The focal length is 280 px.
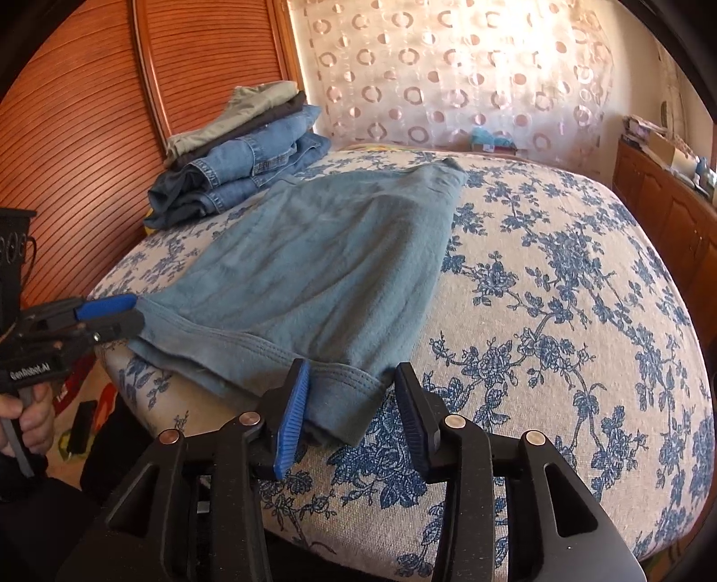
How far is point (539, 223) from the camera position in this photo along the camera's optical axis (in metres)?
0.21

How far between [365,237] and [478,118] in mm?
2007

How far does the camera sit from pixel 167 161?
28.3cm

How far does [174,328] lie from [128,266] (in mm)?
245

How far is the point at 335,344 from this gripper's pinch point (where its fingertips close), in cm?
1.7

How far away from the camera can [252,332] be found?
0.488 ft

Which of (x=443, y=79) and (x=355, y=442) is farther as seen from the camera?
(x=443, y=79)

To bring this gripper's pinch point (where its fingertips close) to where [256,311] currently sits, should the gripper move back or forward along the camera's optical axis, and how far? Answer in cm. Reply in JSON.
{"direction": "forward", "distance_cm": 3.8}

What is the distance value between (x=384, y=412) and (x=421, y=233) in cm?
12.1

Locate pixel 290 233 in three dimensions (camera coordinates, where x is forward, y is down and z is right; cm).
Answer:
(22.8, -5.4, -5.2)

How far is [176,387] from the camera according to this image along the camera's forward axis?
5.68 inches

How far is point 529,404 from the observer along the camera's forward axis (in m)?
0.11

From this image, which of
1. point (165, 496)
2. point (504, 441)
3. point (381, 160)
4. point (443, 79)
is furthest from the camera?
point (443, 79)

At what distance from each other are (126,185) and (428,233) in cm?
90.6

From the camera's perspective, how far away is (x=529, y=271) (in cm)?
17.0

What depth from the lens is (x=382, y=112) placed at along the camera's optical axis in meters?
1.78

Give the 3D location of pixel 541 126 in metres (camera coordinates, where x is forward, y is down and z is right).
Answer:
(1.303, -1.182, 1.319)

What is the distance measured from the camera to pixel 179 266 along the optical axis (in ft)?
0.83

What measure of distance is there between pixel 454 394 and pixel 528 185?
296 millimetres

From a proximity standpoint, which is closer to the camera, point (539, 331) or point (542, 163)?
point (539, 331)

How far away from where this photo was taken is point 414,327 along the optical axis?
0.463 feet

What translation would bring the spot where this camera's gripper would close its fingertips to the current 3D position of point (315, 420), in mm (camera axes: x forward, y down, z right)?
(-25, 14, -16)

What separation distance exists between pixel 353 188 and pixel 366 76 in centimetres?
203.8

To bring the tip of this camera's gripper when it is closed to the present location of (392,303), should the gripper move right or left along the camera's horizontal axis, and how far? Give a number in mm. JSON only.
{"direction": "right", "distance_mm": 21}

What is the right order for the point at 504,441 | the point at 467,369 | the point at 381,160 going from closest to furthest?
1. the point at 504,441
2. the point at 467,369
3. the point at 381,160

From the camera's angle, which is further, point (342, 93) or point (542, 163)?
point (342, 93)

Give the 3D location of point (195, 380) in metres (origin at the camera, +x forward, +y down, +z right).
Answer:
(0.137, 0.048, -0.090)
